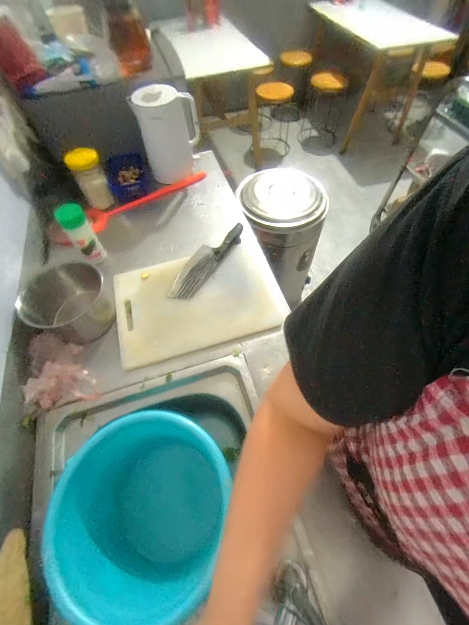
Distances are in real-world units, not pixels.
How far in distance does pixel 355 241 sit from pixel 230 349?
193.8 cm

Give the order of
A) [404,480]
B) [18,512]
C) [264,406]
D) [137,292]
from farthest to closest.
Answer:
[137,292] → [18,512] → [264,406] → [404,480]

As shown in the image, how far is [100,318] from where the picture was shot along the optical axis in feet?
2.176

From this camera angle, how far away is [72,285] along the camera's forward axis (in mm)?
643

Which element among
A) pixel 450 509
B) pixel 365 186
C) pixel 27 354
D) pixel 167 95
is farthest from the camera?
pixel 365 186

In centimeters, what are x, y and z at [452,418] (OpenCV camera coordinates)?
(11.8, 5.7, 14.9)

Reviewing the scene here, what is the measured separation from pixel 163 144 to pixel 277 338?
76.2 cm

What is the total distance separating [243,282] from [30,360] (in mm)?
514

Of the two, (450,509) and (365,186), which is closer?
(450,509)

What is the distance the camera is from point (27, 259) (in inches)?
29.35

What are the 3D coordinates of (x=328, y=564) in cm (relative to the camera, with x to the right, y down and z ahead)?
(15.3, 41.3, 45.0)

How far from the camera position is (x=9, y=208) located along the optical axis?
0.729 metres

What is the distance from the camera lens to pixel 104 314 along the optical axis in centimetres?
67.2

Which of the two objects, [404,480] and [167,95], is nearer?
[404,480]

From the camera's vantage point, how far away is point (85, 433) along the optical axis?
56.7cm

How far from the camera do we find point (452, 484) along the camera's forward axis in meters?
0.155

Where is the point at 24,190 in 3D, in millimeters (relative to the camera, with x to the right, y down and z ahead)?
(-586, -340, 767)

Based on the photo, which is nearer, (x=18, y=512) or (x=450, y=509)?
(x=450, y=509)

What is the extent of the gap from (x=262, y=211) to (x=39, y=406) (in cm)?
93.3

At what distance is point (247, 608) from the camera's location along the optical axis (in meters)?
0.258

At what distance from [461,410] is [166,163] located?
107.7 centimetres

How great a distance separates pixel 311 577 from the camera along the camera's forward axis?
43.5 centimetres

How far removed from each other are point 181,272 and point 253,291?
195mm
